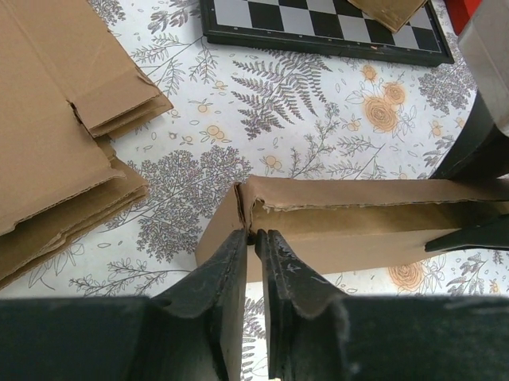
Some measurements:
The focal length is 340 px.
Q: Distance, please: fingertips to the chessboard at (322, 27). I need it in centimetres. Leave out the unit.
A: 30.8
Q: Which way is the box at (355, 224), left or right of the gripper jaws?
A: right
